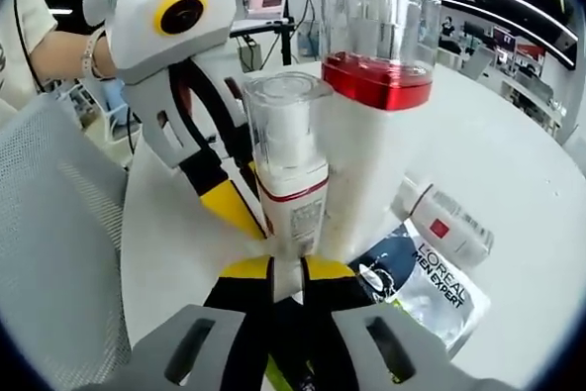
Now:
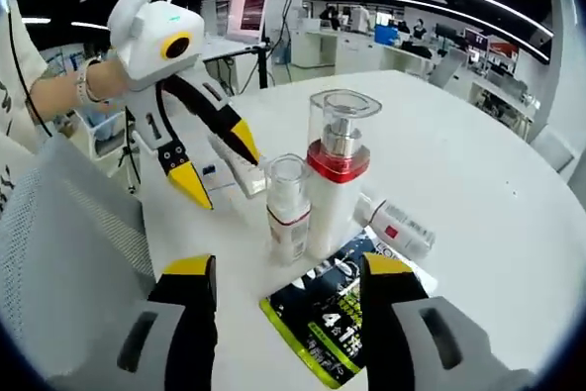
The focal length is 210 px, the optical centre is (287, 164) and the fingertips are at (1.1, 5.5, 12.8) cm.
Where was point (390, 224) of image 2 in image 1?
[438, 218]
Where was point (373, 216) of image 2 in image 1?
[416, 206]
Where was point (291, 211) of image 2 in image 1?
[292, 172]
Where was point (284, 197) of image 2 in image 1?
[280, 143]
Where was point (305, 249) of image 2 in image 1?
[316, 250]
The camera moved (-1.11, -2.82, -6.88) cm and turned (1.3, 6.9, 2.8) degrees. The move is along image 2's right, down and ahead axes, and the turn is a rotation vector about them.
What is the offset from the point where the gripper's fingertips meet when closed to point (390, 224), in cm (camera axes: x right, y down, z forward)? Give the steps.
Match in image 1: (438, 218)
Lens distortion: too large to triangulate
Estimated depth ≈ 21.1 cm
Right of the camera ≈ 11.6 cm
Down from the camera ≈ 6.8 cm
From the fingertips = (right, down, depth) - fingertips = (11.6, 6.8, 21.1) - (1.1, 5.5, 12.8) = (10.5, 1.3, 8.3) cm
Would the fingertips close on that exact spot? no
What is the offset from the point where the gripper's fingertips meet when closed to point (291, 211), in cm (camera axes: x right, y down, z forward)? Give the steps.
Match in image 1: (292, 172)
Lens distortion: small
With the camera's turn undone = (292, 172) rotated by (-1.3, -6.9, -2.8) degrees = (267, 177)
Shift in y = 177 - 211 = -34 px
Pixels from centre = 177 - 164 = 13 px
Depth = (focal length · move down - pixels from centre · move ahead) / shift = (210 · (-2.82) - 13 · (-6.88)) / (-34) = (-592.2 - (-89.44)) / (-34) = -502.76 / (-34) = 14.8 cm
Right of the camera = (x - centre x) · depth / focal length = (291 - 287) · 14.8 / 210 = 0.3 cm
Down from the camera = (y - centre y) · depth / focal length = (211 - 164) · 14.8 / 210 = 3.3 cm
From the fingertips = (right, down, depth) - fingertips = (0.3, 3.3, 14.8) - (1.1, 5.5, 12.8) = (-0.8, -2.2, 2.0) cm
Would the fingertips close on that exact spot? no
